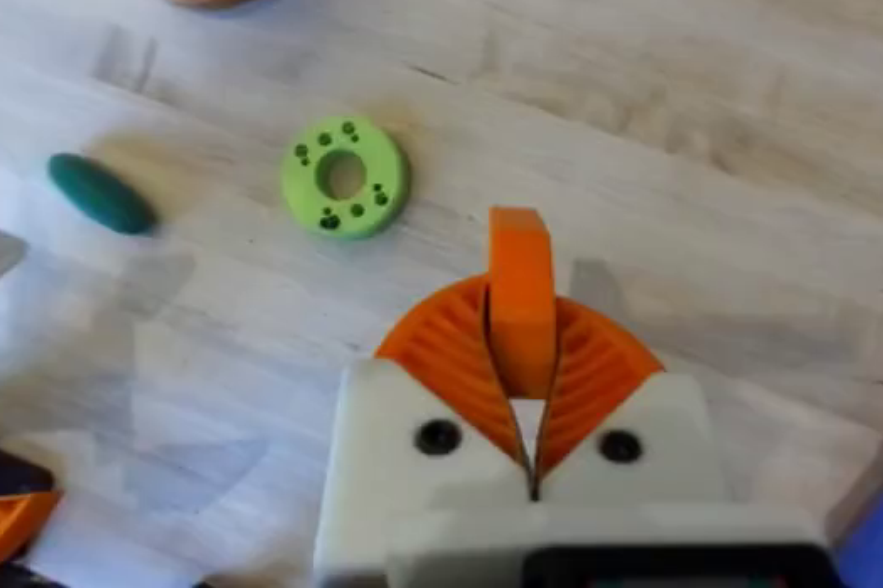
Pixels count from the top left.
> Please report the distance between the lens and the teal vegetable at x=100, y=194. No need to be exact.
17 inches.
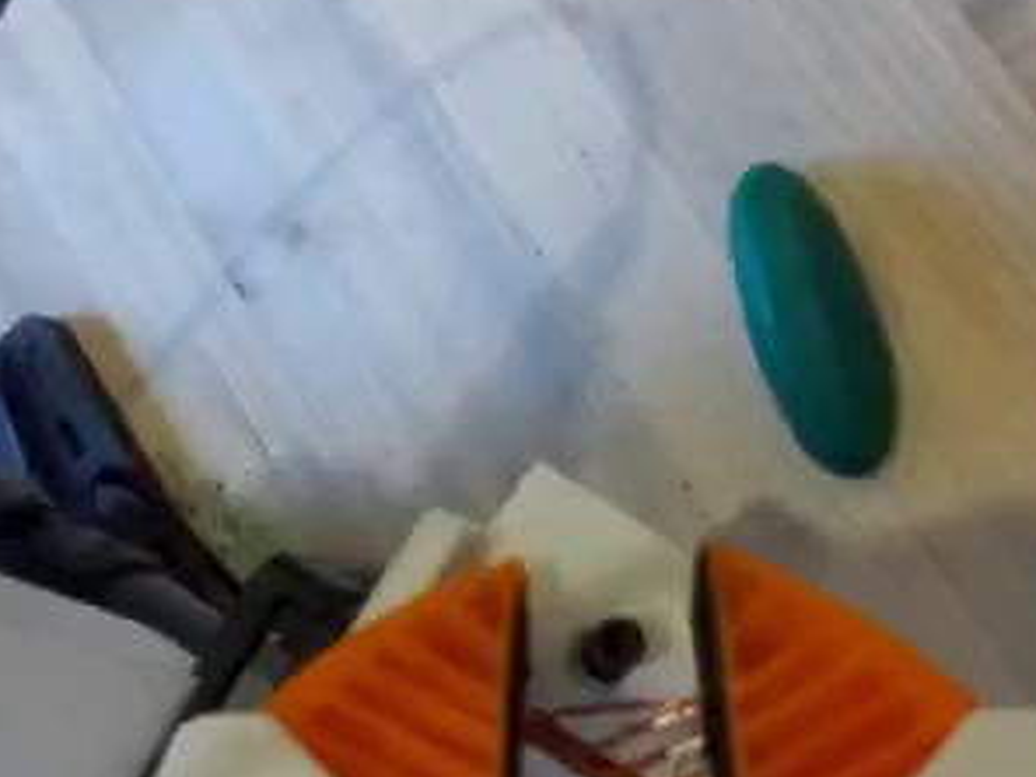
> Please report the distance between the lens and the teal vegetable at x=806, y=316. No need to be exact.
13 inches.
